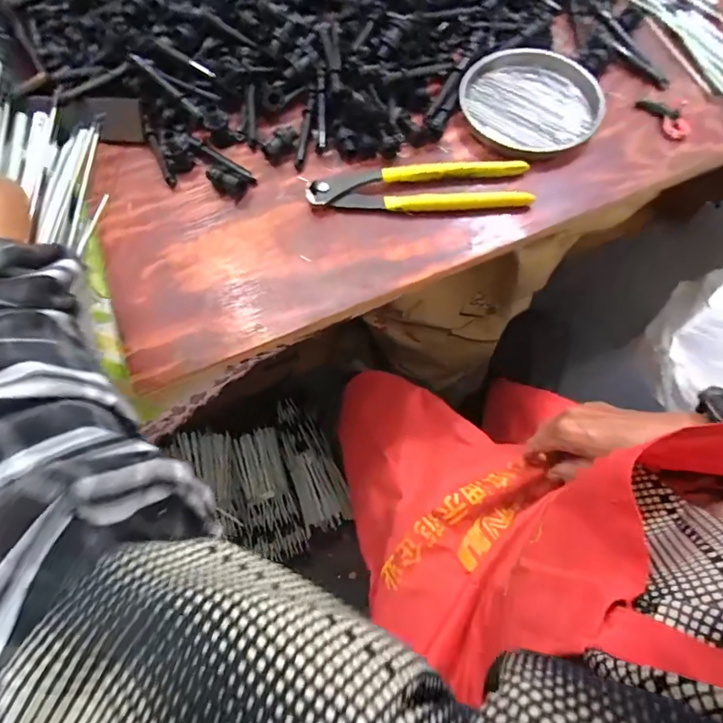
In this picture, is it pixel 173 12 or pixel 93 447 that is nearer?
pixel 93 447

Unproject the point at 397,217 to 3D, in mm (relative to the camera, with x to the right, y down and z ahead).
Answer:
(33, -136, 406)

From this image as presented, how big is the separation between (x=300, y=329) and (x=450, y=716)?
287 millimetres

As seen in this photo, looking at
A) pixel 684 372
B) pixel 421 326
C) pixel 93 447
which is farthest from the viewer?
pixel 421 326

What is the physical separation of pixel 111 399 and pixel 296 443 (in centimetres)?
77.4

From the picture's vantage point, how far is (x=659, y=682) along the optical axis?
13.4cm

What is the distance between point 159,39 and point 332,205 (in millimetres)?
245

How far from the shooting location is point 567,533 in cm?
23.1

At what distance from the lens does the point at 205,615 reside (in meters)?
0.135

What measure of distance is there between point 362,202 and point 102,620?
14.04 inches

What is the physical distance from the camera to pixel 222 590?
14.2 centimetres

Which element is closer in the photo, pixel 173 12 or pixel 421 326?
pixel 173 12

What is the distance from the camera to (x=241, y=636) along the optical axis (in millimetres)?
132

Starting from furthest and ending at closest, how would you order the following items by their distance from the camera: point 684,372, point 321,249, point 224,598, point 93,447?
point 684,372
point 321,249
point 93,447
point 224,598

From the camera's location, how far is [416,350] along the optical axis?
100.6 cm

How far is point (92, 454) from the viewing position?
0.644 ft

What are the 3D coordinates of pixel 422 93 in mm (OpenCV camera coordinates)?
(62, -276, 439)

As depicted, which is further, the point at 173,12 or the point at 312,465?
the point at 312,465

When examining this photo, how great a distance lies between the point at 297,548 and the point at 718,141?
927 millimetres

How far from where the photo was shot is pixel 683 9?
46.8 centimetres

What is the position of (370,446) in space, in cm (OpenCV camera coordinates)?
(1.1, 10.5, 57.6)

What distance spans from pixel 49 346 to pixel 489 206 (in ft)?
1.158

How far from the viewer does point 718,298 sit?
1.711ft
